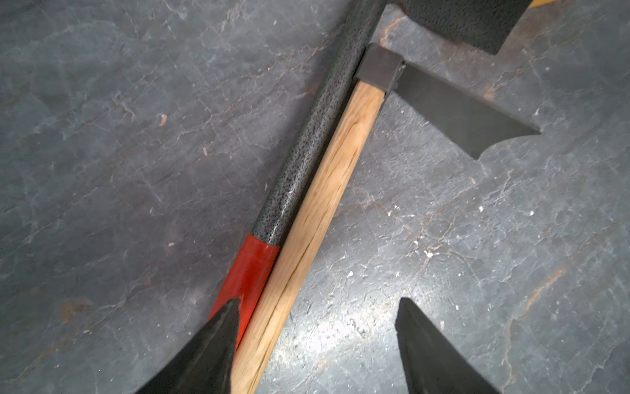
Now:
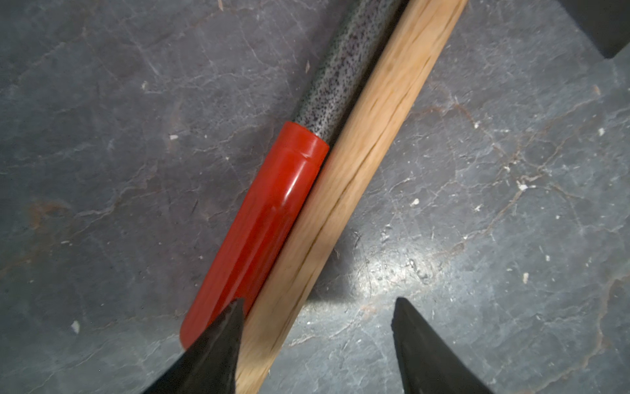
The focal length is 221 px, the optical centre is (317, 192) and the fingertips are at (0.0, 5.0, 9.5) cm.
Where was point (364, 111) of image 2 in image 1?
[300, 223]
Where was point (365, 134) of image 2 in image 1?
[301, 239]
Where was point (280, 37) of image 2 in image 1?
[246, 169]
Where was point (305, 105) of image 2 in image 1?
[260, 224]
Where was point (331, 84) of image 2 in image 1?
[276, 210]
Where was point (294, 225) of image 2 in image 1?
[256, 307]
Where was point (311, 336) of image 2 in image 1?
[276, 390]
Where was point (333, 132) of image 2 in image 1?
[281, 238]
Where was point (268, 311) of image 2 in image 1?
[239, 374]
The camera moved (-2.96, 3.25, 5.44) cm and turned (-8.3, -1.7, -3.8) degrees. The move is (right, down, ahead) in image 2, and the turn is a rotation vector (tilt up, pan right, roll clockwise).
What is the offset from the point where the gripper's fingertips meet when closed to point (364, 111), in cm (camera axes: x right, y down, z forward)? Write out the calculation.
Match in image 1: (300, 223)
Lens distortion: small, but non-square pixels can throw off triangulation
Depth by eye ≈ 10.4 cm
Right of the camera ≈ 2.2 cm
Down from the camera ≈ -3.6 cm
From the fingertips = (right, down, depth) - fingertips = (2.2, -3.6, 10.4) - (0.0, 5.0, 9.5) = (2.2, -8.6, 0.9) cm
Between the fingers? no
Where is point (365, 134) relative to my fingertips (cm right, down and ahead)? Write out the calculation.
Match in image 1: (301, 239)
Lens distortion: small, but non-square pixels can throw off triangulation
Depth by eye ≈ 10.4 cm
Right of the camera ≈ 2.3 cm
Down from the camera ≈ -2.5 cm
From the fingertips = (right, down, depth) - fingertips = (2.3, -2.5, 10.4) - (0.0, 5.0, 9.5) = (2.3, -7.5, 0.9) cm
Between the fingers? no
